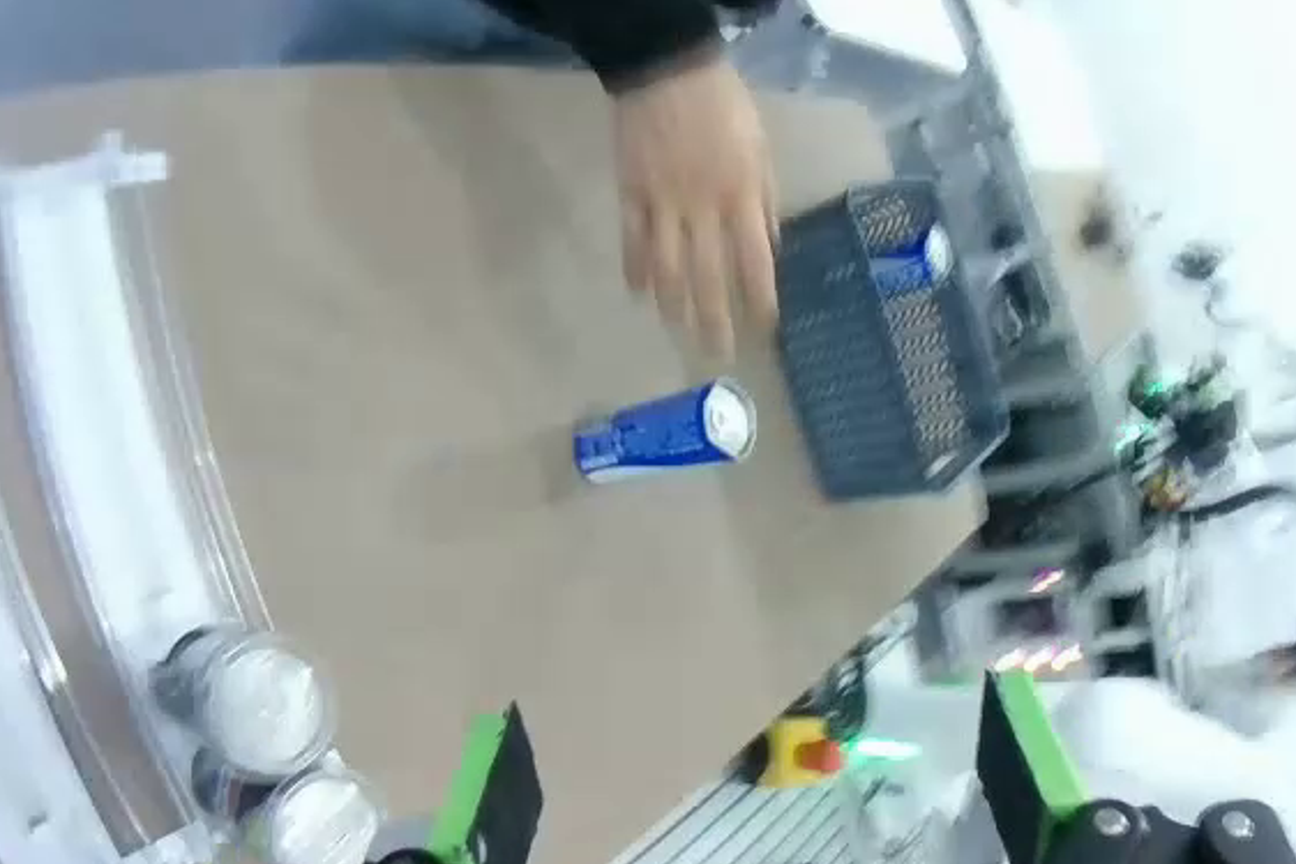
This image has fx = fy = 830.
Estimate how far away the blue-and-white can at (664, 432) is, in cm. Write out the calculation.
Real size ≈ 4.7 cm
Endpoints: (659, 398), (669, 467)
Size in the image = sqrt((669 - 659)^2 + (467 - 398)^2) = 70 px
Depth = focal length * real size / size in the image = 830 * 4.7 / 70 = 55.7 cm
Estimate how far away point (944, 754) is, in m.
0.980
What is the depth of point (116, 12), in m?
1.021
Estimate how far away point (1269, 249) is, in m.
3.206
